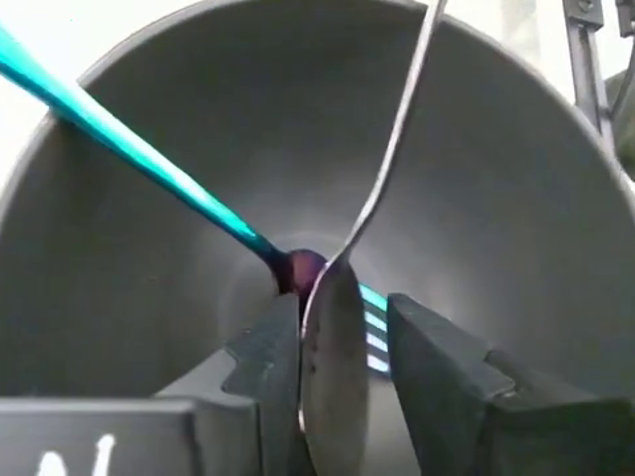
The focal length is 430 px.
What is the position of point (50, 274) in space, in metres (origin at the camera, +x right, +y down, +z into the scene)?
(-0.064, 0.009, 0.100)

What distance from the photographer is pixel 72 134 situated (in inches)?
3.74

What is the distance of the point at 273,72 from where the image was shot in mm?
127

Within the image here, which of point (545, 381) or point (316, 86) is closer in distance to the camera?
point (545, 381)

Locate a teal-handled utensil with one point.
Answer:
(78, 98)

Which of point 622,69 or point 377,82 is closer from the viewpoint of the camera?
point 377,82

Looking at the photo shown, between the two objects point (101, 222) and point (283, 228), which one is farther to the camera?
point (283, 228)

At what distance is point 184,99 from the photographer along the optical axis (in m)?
0.12

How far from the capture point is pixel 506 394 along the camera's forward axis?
60 mm

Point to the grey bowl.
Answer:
[131, 245]

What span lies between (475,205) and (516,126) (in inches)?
1.18

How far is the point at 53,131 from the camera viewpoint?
3.56 inches

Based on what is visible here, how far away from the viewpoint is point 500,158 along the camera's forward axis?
0.14 meters

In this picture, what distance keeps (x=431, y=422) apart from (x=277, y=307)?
0.04 m

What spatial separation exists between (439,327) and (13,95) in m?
0.17

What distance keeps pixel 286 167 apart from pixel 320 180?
0.01m

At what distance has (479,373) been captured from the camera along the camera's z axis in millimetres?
66

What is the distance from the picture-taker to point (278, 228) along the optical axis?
6.45 inches

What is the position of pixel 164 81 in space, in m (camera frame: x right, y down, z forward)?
(-0.040, -0.041, 0.110)
